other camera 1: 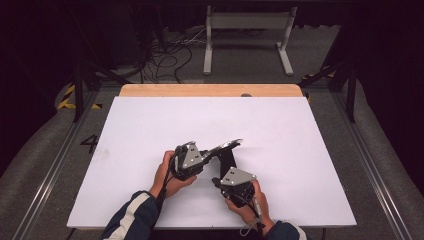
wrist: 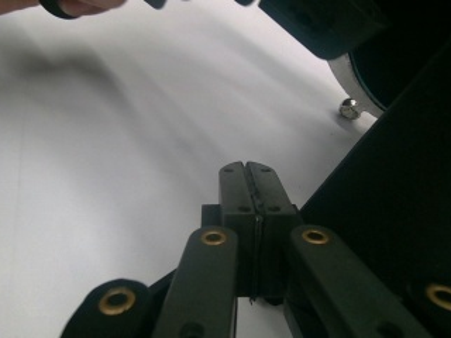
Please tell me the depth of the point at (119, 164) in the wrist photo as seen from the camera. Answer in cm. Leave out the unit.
14.1
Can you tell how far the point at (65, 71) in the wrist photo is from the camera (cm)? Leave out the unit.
17.6
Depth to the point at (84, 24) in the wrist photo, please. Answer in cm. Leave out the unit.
20.7
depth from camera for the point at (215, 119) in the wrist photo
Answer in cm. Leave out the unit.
16.4
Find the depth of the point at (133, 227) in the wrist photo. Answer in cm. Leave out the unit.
12.4
